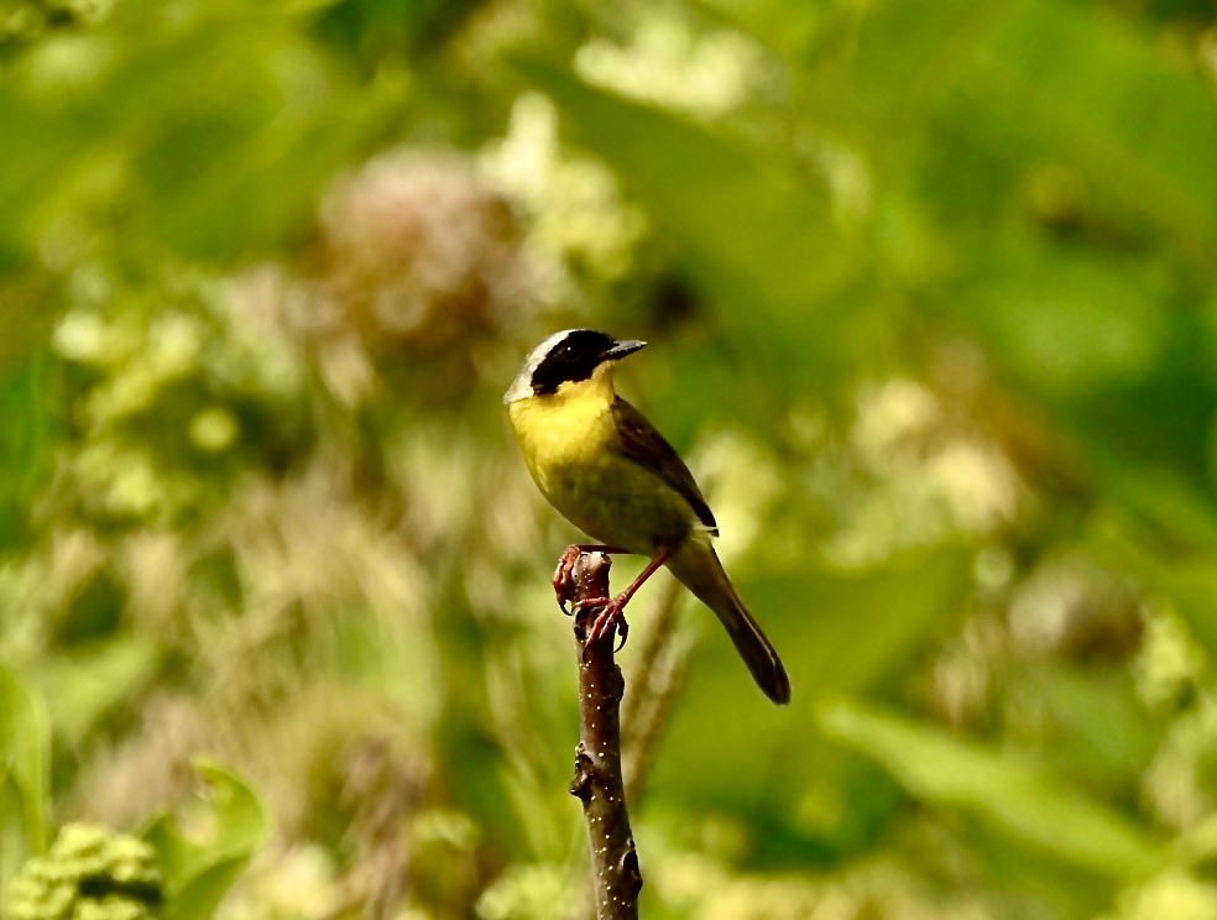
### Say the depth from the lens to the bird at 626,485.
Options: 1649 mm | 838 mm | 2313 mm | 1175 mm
838 mm

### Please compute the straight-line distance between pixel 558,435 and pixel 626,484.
21 mm

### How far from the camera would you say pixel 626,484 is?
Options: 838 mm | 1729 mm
838 mm

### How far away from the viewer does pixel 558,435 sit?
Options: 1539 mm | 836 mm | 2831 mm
836 mm

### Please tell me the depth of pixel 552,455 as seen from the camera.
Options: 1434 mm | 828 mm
828 mm

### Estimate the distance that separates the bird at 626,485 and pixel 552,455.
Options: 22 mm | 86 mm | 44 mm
22 mm

